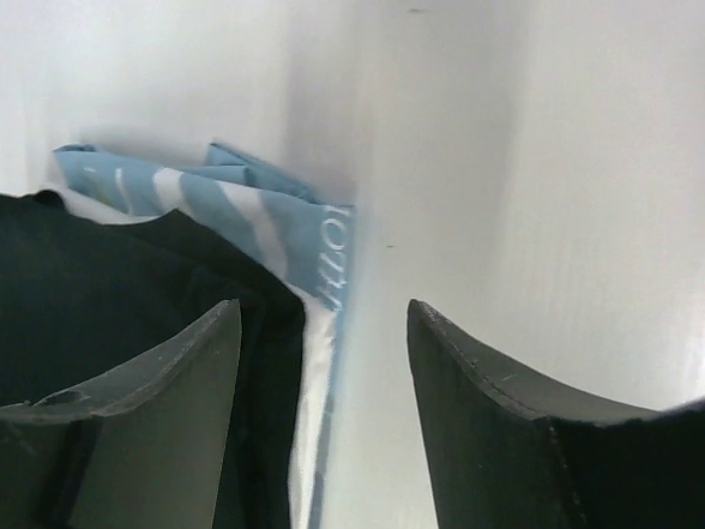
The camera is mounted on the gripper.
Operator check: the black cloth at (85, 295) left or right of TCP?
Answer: left
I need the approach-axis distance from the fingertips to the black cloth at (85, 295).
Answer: 7.7 cm
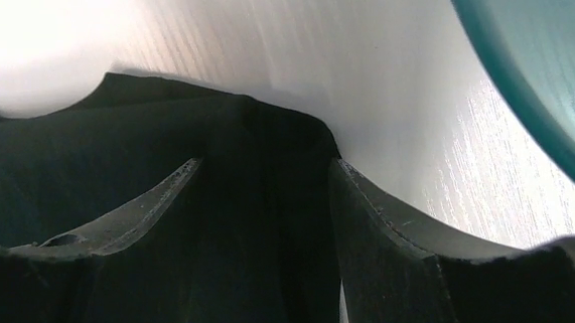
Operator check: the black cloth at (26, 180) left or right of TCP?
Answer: left
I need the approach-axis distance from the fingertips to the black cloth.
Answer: 2.1 cm
